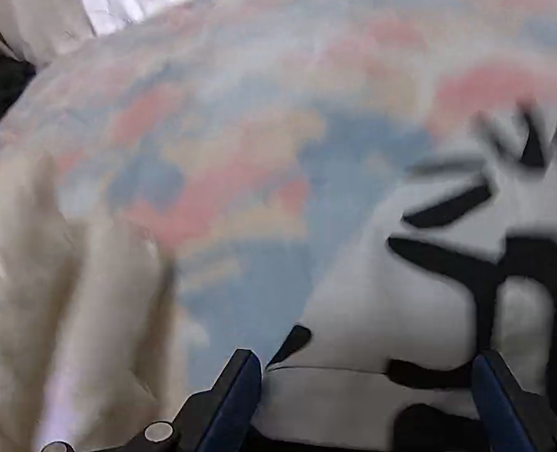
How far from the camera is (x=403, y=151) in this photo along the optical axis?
0.210m

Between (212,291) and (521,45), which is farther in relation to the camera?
(521,45)

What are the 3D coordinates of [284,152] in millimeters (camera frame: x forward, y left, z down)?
(242, -3, -46)

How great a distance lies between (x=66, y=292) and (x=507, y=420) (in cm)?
16.9

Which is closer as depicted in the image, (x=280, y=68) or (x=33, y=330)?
(x=33, y=330)

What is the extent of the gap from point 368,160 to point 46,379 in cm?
19.6

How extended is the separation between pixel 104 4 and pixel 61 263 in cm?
98.1

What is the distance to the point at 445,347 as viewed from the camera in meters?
0.136

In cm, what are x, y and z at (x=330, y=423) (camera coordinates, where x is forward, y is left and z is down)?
(13.2, -1.7, 7.5)

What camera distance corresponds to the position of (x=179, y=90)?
14.13 inches

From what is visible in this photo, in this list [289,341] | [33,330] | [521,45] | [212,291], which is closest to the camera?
[33,330]

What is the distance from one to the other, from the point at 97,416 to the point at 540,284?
0.634 feet

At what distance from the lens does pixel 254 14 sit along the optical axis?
449mm

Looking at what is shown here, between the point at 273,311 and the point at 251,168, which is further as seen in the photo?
the point at 251,168

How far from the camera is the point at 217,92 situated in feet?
1.061

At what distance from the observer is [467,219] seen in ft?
0.555

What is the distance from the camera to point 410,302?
154mm

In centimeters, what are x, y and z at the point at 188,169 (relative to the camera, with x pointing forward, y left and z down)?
(26.6, 6.4, -4.0)

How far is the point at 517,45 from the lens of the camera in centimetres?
24.3

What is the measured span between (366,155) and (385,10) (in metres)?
0.222

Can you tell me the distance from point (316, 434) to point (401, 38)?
0.302 meters

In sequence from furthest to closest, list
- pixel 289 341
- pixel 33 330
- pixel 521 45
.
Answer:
pixel 521 45, pixel 289 341, pixel 33 330

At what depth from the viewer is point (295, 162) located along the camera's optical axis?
0.233 metres
